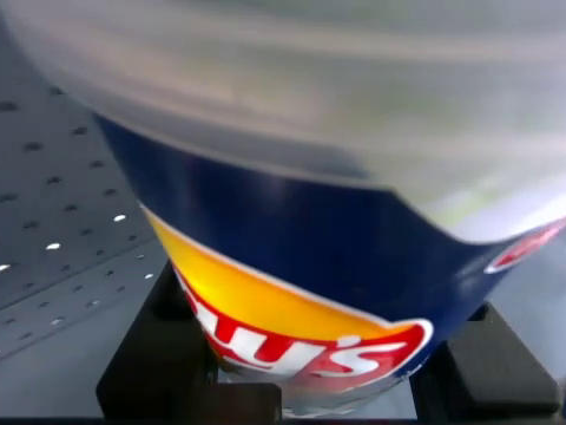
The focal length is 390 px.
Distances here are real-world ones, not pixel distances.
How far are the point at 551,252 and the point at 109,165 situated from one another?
1.233 feet

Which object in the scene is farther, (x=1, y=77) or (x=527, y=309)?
(x=527, y=309)

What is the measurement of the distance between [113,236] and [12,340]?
0.111 meters

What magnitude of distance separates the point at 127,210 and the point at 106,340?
0.106 m

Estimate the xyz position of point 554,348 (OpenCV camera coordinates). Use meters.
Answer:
(0.199, 0.100, 0.280)

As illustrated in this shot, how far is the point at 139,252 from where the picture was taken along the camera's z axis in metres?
0.315

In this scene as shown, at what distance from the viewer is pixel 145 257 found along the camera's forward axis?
1.049 ft

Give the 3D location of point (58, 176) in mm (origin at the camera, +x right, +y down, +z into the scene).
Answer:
(-148, -23, 248)

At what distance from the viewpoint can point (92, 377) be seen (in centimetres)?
27.8

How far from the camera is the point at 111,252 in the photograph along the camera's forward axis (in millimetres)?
301

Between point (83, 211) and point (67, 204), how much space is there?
12 millimetres

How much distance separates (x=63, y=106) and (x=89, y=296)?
158mm

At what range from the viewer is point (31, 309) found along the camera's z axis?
284mm

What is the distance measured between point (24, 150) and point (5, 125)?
18mm

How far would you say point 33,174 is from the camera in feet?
0.781

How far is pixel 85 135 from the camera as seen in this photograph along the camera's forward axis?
24.3cm

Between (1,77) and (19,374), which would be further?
(19,374)

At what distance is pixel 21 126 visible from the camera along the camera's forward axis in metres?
0.220

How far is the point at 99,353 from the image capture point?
29.1cm

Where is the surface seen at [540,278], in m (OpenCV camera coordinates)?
(0.218, 0.056, 0.324)

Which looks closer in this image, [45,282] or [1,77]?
[1,77]
